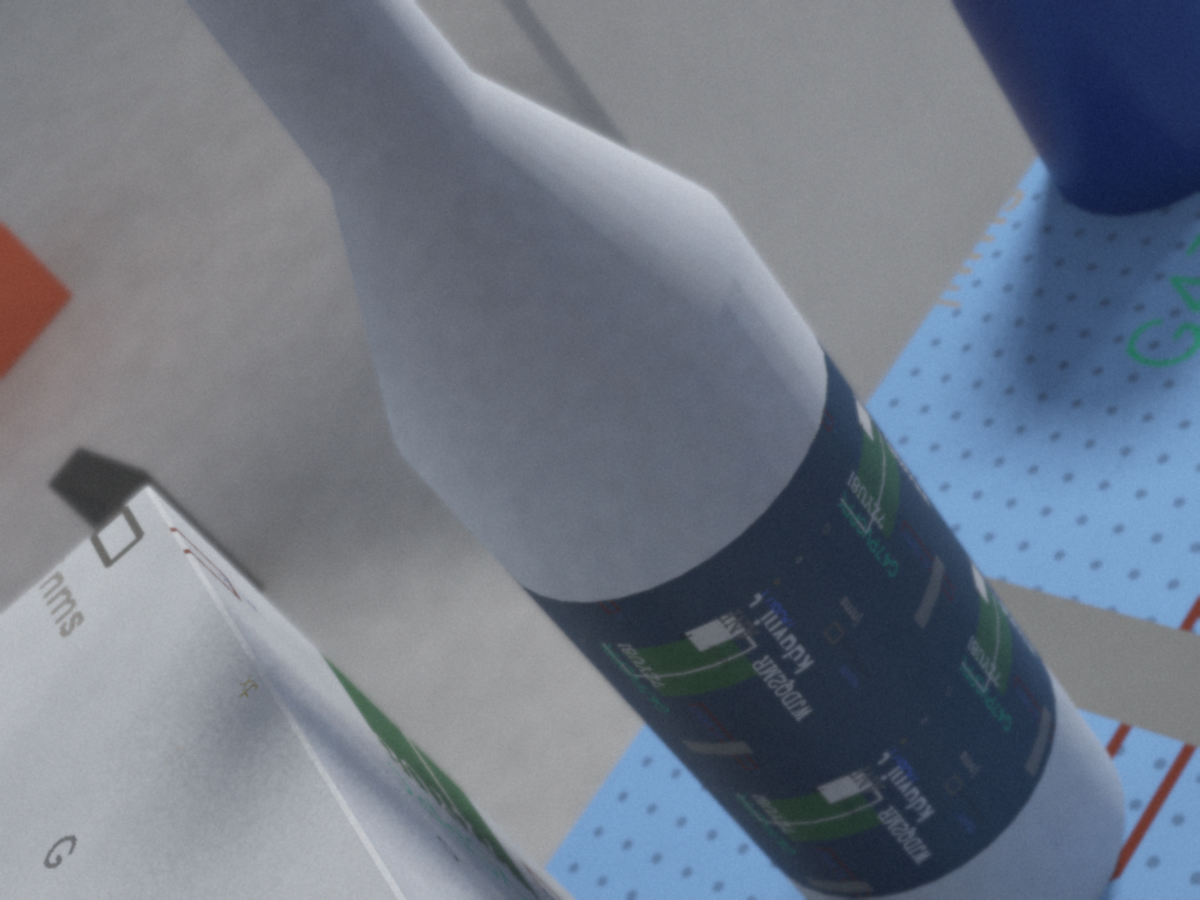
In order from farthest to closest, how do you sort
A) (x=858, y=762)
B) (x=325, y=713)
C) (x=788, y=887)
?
(x=788, y=887) → (x=858, y=762) → (x=325, y=713)

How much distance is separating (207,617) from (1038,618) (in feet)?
0.85

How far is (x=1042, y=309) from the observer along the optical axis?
638 millimetres

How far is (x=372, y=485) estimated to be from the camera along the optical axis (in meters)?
2.46

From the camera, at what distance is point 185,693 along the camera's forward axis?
364mm

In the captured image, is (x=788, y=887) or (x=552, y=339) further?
(x=788, y=887)

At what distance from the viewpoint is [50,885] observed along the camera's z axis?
1.149ft

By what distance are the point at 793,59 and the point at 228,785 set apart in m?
1.58

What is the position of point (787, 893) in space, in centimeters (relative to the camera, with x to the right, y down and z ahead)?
(4.6, 10.8, 55.1)

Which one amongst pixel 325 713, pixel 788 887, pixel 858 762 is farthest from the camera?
pixel 788 887

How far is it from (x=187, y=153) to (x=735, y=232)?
292.6cm

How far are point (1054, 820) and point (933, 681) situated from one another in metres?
0.06

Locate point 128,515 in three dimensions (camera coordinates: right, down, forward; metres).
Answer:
(-0.085, 0.012, 0.409)

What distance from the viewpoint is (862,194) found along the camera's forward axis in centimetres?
194.3

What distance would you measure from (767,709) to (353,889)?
144 millimetres

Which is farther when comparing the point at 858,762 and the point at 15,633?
the point at 858,762

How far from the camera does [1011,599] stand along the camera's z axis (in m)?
0.57

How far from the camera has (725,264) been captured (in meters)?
0.40

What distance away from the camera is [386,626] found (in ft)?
7.49

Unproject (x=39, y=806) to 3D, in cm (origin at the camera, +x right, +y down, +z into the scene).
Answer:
(-9.1, 5.8, 36.5)

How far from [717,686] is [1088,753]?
0.366ft

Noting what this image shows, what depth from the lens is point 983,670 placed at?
1.523 feet

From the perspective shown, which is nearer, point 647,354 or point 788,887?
point 647,354
